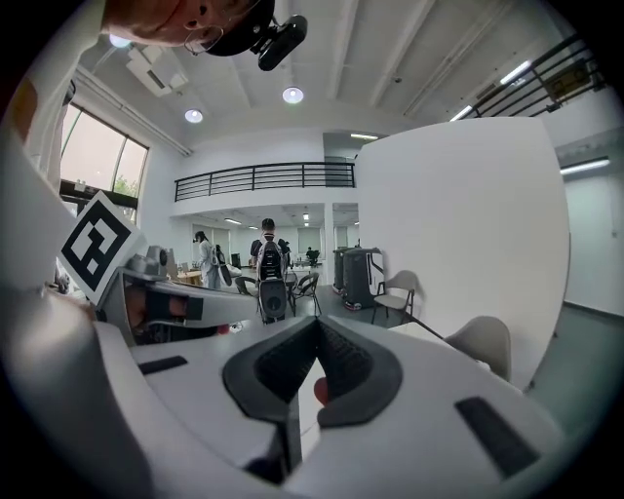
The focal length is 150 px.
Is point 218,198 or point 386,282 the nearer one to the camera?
point 386,282

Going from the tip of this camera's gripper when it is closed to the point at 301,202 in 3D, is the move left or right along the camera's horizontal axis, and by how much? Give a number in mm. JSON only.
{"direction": "left", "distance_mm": 375}

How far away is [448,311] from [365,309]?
4.623 ft

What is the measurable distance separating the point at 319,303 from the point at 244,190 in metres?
3.70

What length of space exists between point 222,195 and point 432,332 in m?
5.60

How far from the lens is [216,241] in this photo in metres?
6.50

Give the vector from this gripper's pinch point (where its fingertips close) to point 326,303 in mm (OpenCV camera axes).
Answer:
(222, 1112, 2767)

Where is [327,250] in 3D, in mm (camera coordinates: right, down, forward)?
(321, 133, 4062)

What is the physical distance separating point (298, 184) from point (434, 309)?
417.4 centimetres

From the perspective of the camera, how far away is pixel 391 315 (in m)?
2.15

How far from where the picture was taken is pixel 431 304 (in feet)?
4.95

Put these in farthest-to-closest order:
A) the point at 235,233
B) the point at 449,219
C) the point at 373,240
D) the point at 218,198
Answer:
the point at 235,233 → the point at 218,198 → the point at 373,240 → the point at 449,219

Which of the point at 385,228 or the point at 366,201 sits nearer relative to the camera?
the point at 385,228

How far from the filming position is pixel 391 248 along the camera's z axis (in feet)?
8.10

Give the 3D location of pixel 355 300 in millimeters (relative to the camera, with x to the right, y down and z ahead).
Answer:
(701, 961, 2469)

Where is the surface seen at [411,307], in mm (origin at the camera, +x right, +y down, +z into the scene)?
(1252, 799, 1644)

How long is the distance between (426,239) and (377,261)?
3.339 ft

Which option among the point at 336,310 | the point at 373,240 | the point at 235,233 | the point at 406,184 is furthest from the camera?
the point at 235,233

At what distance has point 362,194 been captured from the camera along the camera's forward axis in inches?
143.46

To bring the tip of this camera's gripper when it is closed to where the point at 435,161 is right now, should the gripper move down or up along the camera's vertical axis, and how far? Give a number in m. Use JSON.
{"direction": "up", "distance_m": 1.040}

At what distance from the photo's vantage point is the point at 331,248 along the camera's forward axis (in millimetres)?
4067

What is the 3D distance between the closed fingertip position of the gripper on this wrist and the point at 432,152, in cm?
217.9

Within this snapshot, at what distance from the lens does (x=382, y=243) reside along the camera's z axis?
2.77 metres

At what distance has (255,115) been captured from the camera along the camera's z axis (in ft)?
12.55

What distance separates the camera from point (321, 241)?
24.434ft

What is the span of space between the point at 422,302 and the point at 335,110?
5770 millimetres
